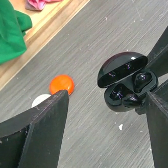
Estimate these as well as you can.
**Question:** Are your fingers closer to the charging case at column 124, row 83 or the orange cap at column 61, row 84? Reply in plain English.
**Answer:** Of the charging case at column 124, row 83 and the orange cap at column 61, row 84, the manipulator's fingertips sit nearer to the charging case.

